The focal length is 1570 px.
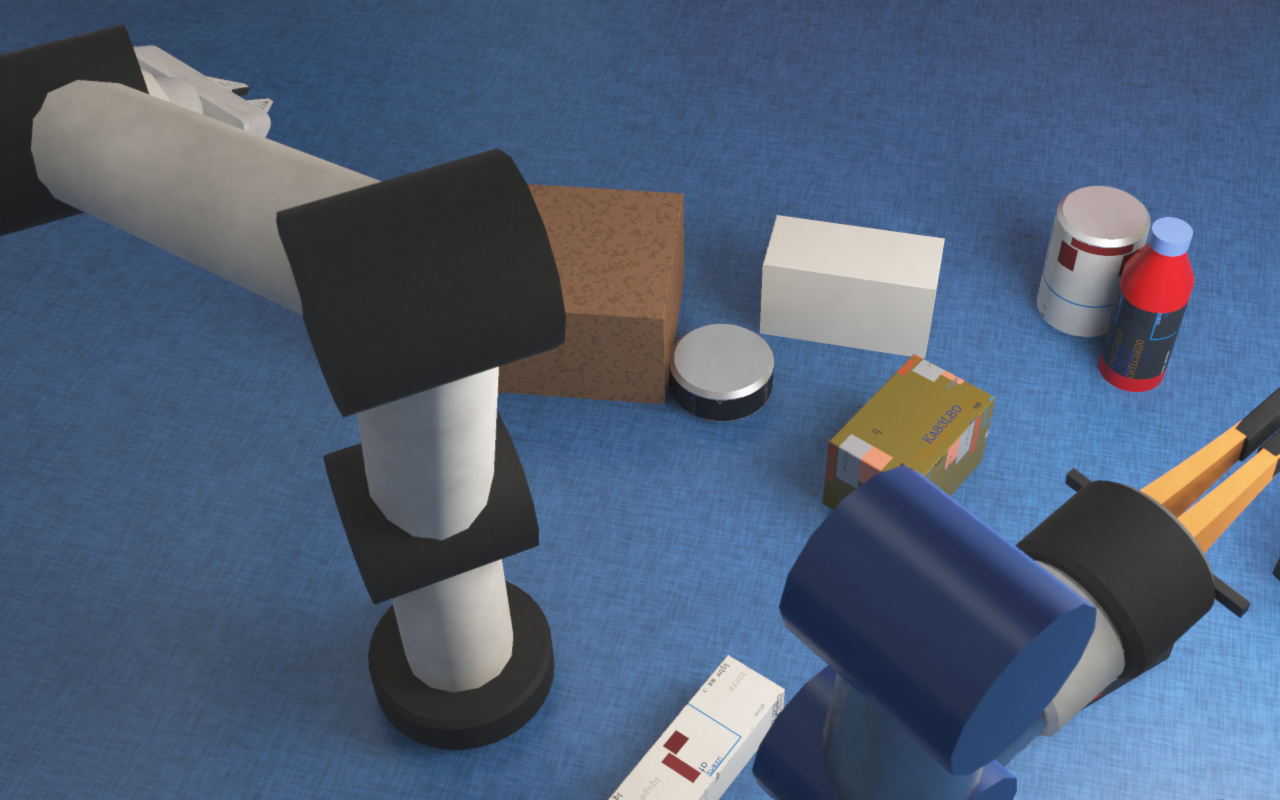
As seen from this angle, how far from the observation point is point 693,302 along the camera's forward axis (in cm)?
136.6

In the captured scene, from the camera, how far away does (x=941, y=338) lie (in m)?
1.33

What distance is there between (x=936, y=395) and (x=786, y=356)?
0.17m

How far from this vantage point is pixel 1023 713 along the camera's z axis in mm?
566

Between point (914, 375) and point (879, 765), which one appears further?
point (914, 375)

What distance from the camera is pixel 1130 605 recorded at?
2.230ft

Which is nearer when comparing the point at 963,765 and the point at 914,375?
the point at 963,765

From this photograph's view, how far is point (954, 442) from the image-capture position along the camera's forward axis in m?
1.15

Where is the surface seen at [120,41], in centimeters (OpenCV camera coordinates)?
(-29.5, -20.4, 89.2)

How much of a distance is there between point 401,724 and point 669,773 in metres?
0.19

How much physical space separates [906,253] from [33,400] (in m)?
0.73

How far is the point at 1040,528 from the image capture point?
717 mm

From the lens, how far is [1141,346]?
1.25 meters

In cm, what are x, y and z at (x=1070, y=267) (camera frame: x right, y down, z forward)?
(35.0, -10.8, 127.6)

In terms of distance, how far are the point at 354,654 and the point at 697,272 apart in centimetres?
47.1

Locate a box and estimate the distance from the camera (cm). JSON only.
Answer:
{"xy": [850, 286], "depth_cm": 127.3}

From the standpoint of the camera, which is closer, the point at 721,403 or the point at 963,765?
the point at 963,765

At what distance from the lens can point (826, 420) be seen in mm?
1270
